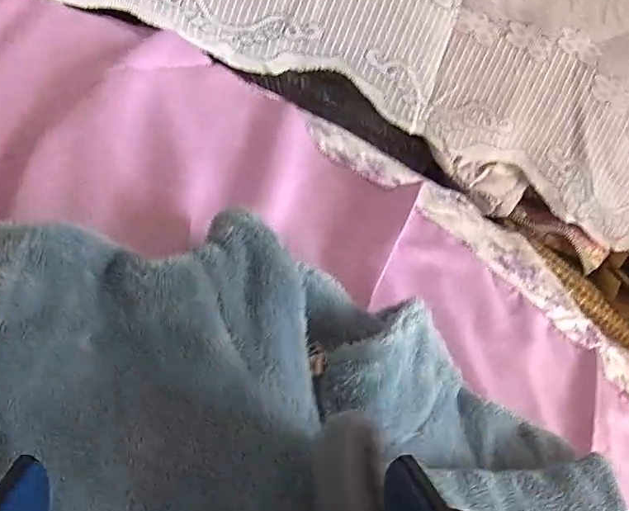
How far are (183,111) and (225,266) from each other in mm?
196

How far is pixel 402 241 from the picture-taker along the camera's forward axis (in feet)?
1.243

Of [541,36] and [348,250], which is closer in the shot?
[348,250]

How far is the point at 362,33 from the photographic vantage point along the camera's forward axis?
491 millimetres

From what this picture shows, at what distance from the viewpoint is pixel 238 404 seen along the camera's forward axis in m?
0.164

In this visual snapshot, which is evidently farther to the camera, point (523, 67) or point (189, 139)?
point (523, 67)

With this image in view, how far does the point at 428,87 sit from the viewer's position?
0.521 meters

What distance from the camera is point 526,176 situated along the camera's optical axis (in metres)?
0.548

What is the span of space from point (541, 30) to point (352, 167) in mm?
272

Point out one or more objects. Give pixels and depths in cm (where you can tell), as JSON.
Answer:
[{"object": "fleece", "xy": [96, 385], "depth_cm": 13.7}, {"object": "raised grey cuff", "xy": [350, 499]}, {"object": "pink sheet", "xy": [53, 104], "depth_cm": 27.9}]

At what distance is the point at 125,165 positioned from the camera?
0.879 ft

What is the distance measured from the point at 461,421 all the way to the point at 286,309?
0.128 metres

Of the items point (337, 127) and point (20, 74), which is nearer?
point (20, 74)

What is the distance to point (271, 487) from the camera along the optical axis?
0.486 ft

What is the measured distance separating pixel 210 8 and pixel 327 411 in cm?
41.9

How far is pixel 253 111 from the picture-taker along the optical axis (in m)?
0.400

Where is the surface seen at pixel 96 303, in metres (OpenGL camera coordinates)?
(-0.072, -0.015, -0.157)

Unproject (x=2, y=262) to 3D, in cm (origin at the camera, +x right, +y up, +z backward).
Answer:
(-9.4, 0.1, -13.4)
